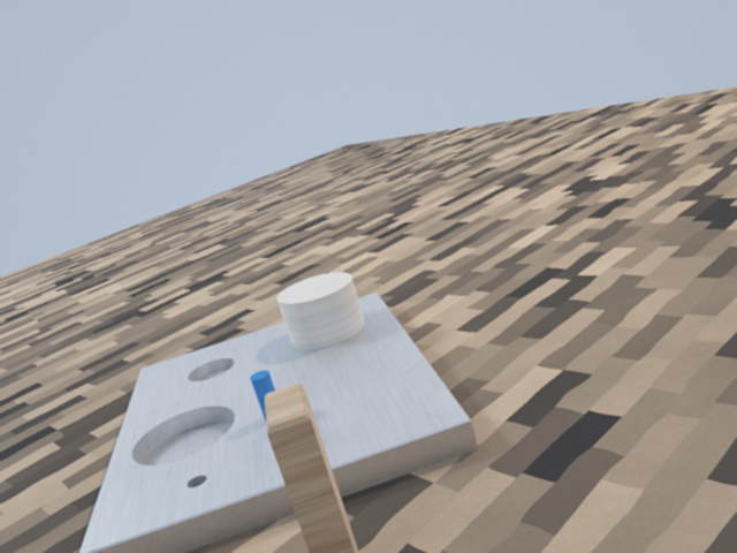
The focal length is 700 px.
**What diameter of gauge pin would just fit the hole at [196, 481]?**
approx. 0.2 inches

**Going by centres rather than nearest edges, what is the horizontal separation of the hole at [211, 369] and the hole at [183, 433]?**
approx. 2.0 inches

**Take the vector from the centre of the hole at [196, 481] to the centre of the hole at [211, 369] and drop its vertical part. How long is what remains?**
approx. 3.3 inches

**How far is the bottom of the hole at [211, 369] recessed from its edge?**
approx. 0.2 inches

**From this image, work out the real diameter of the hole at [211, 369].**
approx. 0.8 inches

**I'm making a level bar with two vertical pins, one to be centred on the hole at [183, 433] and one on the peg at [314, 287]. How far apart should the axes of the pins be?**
approx. 3.0 inches

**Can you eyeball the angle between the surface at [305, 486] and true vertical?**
approx. 0°

